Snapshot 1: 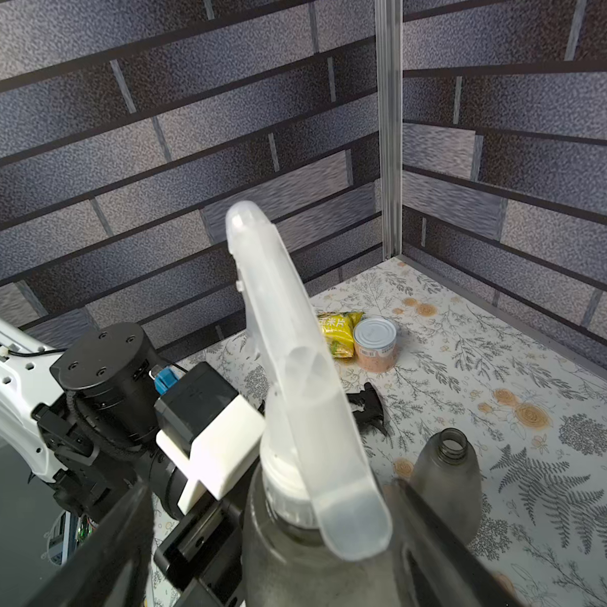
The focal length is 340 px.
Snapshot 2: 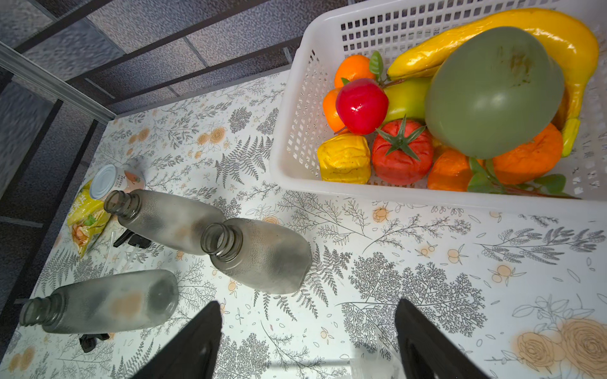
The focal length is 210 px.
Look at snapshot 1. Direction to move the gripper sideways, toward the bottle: right.
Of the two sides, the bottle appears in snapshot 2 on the left.
